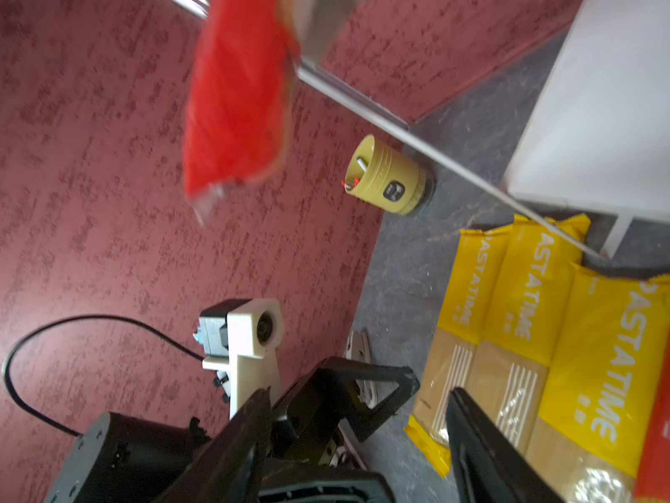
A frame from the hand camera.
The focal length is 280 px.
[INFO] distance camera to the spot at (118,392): 61.6 centimetres.
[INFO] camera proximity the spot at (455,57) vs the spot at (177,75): The spot at (455,57).
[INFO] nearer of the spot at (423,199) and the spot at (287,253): The spot at (423,199).
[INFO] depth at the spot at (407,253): 58.9 centimetres.
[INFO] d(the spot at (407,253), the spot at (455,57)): 37.5 centimetres.
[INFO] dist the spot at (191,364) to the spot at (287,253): 31.2 centimetres.
